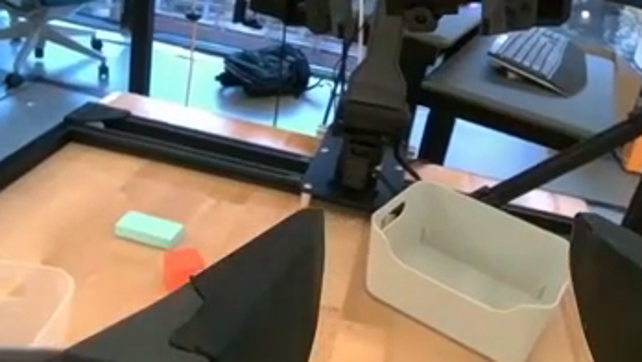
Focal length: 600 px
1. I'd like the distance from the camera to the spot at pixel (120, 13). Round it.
Maybe 138 inches.
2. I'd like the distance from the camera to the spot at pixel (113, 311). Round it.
Maybe 22 inches.
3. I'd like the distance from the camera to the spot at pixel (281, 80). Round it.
Maybe 122 inches.
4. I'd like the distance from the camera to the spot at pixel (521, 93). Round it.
Maybe 43 inches.
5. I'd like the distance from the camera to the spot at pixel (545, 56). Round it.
Maybe 49 inches.
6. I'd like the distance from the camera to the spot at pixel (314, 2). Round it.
Maybe 15 inches.
